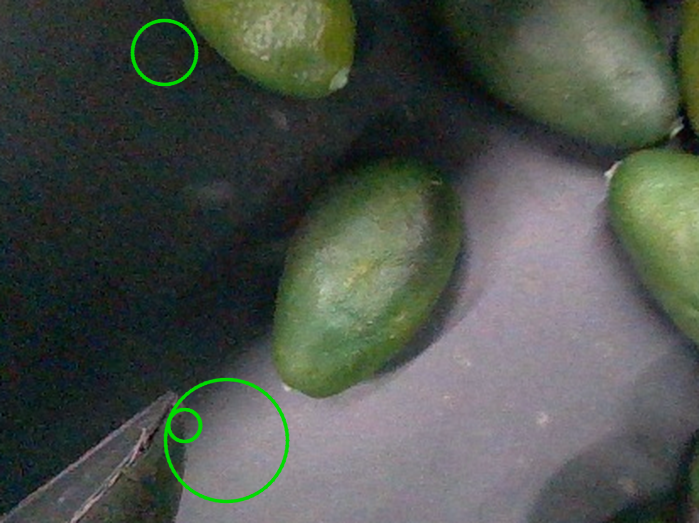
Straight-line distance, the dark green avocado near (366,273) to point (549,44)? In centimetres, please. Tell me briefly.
Best guess: 9.7 cm.

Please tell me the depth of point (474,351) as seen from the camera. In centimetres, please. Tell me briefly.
Point (474,351) sits about 26.5 cm away.

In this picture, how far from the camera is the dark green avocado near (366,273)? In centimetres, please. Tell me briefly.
22.5 cm from the camera.

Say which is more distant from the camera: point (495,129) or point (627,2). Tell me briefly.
It's point (495,129).

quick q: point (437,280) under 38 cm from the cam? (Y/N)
Y.

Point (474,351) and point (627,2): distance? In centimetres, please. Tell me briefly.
I get 13.8 cm.

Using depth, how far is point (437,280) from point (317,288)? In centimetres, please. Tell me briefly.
The distance is about 4.2 cm.

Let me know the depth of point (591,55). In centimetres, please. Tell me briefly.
21.5 cm from the camera.

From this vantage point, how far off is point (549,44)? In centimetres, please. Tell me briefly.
Somewhere near 22.0 cm.

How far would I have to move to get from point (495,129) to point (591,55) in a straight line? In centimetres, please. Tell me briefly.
Straight line: 5.7 cm.

